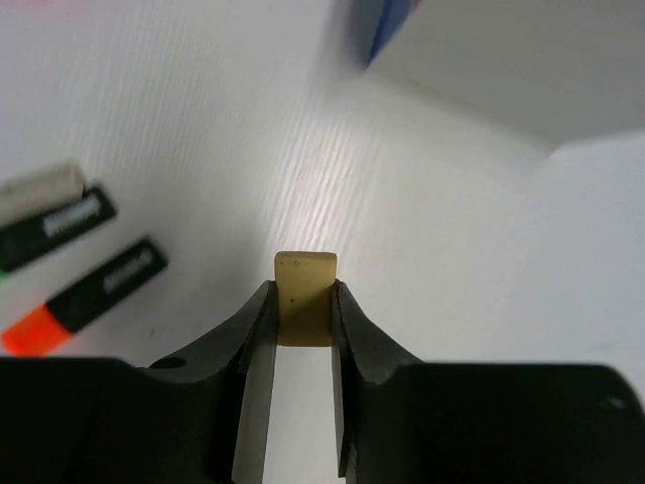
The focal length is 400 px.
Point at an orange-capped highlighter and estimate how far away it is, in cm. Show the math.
Pixel: (50, 325)
Edges: (11, 352), (158, 251)
Size in the image = √((158 - 11)² + (352 - 251)²) = 178 px
True size ≈ 10.4 cm
Distance = focal length × true size / size in the image = 400 × 10.4 / 178 = 23.4 cm
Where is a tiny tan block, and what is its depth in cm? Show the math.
Pixel: (305, 274)
Edges: (305, 252), (305, 346)
Size in the image = 346 - 252 = 94 px
True size ≈ 3.5 cm
Distance = focal length × true size / size in the image = 400 × 3.5 / 94 = 14.9 cm
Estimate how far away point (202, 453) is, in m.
0.063
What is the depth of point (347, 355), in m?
0.084
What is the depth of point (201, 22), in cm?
25.5
